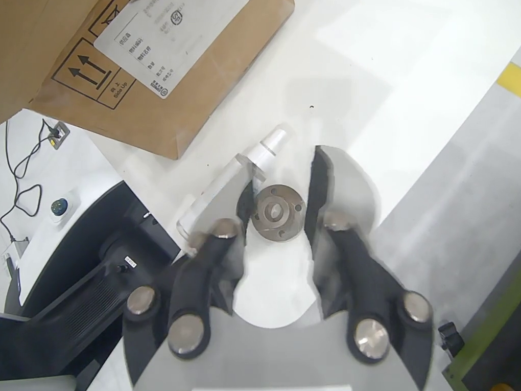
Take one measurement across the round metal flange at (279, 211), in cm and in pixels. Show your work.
Real span ≈ 5.5 cm
Opposite edges: (272, 240), (286, 185)
Span in pixels = √((286 − 272)² + (240 − 185)²) = 57 px
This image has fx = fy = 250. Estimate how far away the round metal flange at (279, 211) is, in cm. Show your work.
Depth = focal length × real span / span in pixels = 250 × 5.5 / 57 = 24.1 cm
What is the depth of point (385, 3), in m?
0.265
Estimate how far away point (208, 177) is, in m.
0.278
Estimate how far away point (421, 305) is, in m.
0.066
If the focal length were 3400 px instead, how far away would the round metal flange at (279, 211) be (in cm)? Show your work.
Depth = focal length × real span / span in pixels = 3400 × 5.5 / 57 = 328.1 cm
